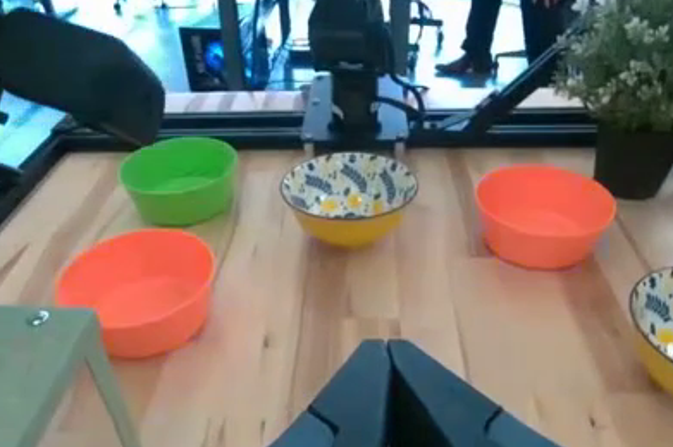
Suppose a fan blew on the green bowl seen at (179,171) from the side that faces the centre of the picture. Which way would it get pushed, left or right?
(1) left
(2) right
(1) left
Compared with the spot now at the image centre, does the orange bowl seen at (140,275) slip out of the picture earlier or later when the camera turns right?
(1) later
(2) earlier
(2) earlier
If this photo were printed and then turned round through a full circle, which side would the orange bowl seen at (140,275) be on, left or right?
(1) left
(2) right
(1) left
